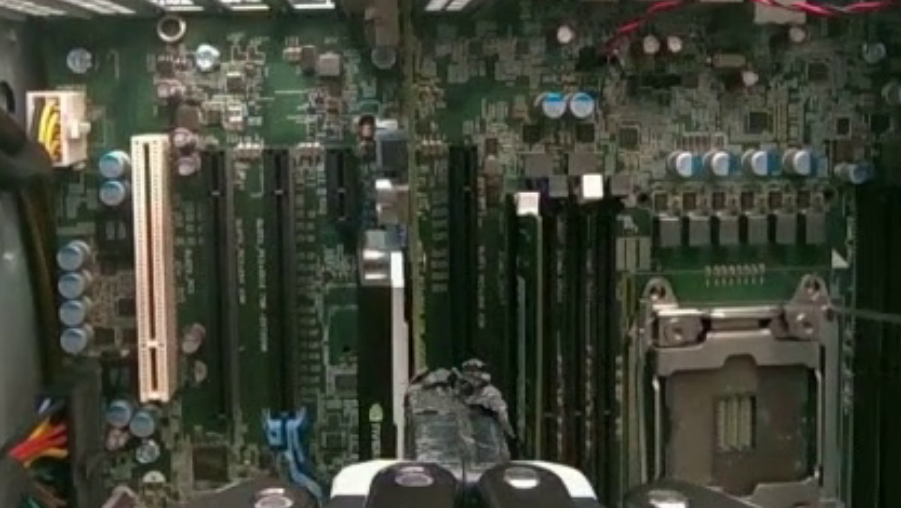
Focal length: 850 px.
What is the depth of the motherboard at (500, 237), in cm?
29.2
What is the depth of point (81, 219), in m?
0.28
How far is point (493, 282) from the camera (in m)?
0.29
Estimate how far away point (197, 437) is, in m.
0.29
